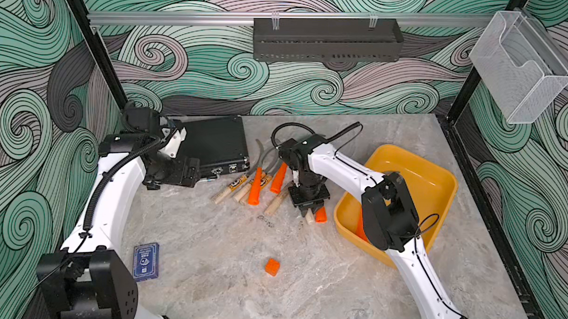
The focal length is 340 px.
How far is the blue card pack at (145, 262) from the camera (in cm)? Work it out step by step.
Physical span ≈ 10.0 cm
Edge pixels: (145, 242), (145, 281)
Span in pixels = 281 - 242 = 39 px
Depth = focal length * physical span / span in pixels = 340 * 10.0 / 39 = 87.2 cm
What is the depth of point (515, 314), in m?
0.81
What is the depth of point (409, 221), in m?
0.65
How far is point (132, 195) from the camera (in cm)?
54.2
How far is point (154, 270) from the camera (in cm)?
86.1
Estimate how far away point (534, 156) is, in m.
0.90
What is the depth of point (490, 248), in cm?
92.2
